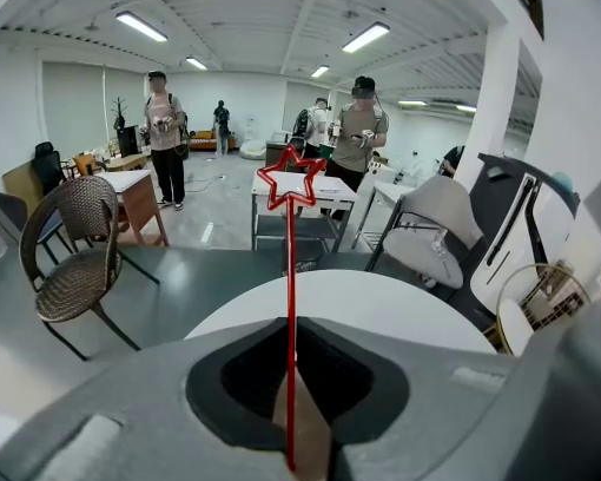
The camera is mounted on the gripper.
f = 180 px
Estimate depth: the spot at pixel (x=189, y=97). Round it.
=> 393 cm
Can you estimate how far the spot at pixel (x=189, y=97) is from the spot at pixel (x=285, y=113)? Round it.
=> 315 cm
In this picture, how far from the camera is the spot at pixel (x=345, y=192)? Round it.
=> 119 cm
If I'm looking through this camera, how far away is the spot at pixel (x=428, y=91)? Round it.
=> 314 cm
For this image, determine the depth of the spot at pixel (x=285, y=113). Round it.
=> 482 cm
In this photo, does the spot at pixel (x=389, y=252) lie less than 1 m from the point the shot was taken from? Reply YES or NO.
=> YES
